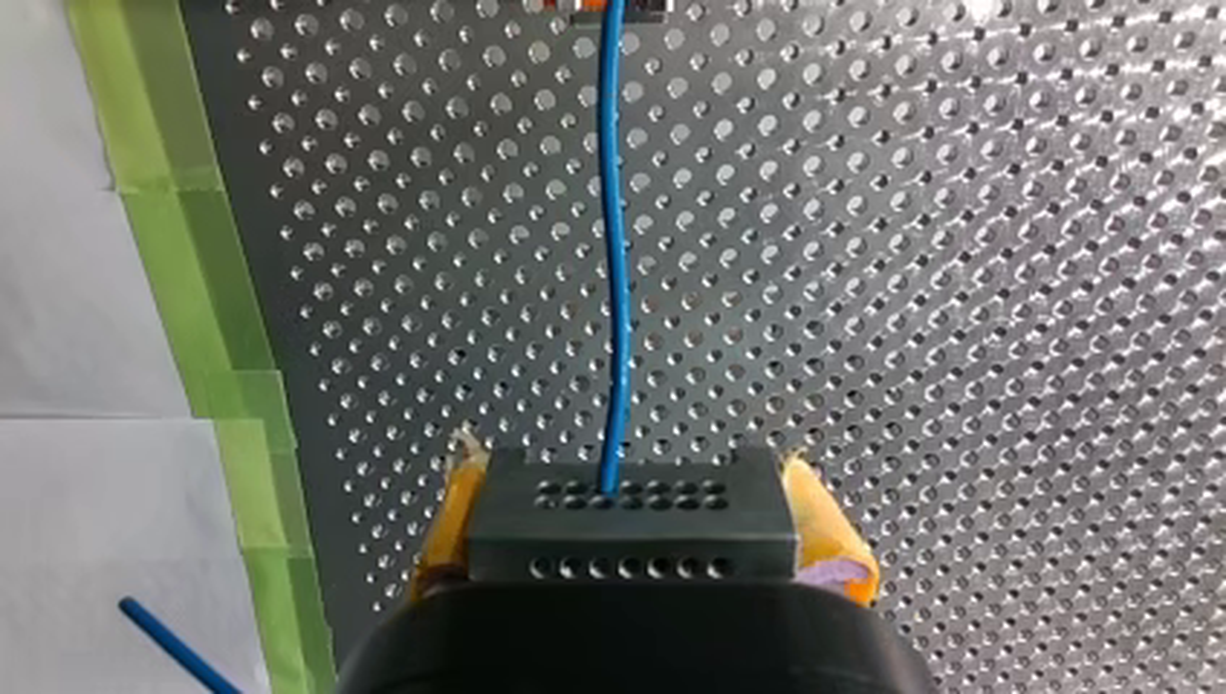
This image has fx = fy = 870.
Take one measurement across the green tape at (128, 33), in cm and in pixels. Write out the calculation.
True span ~ 4.9 cm
Opposite edges: (174, 352), (263, 328)
Apparent span = sqrt((263 - 174)**2 + (352 - 328)**2) = 92 px
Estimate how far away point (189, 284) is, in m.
0.429
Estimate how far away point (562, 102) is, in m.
0.393
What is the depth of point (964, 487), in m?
0.470
